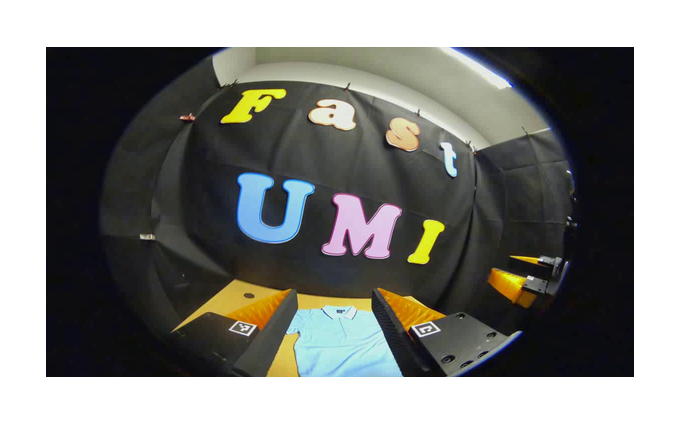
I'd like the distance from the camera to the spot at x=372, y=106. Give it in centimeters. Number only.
79.0
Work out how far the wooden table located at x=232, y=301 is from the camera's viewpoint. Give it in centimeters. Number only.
49.2
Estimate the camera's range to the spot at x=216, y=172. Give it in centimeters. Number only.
56.2
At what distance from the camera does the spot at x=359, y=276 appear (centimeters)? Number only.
76.5
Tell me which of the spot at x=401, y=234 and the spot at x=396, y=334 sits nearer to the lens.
spot at x=396, y=334
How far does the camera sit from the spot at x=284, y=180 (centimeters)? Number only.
64.5
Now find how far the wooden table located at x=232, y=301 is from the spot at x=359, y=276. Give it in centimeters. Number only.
65.1
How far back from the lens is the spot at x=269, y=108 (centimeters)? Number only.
62.8
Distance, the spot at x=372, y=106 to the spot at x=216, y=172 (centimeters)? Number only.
98.0
